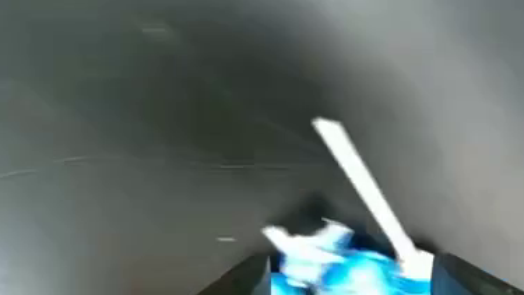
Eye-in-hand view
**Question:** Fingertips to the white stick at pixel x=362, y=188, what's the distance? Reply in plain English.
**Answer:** approx 3.3 cm

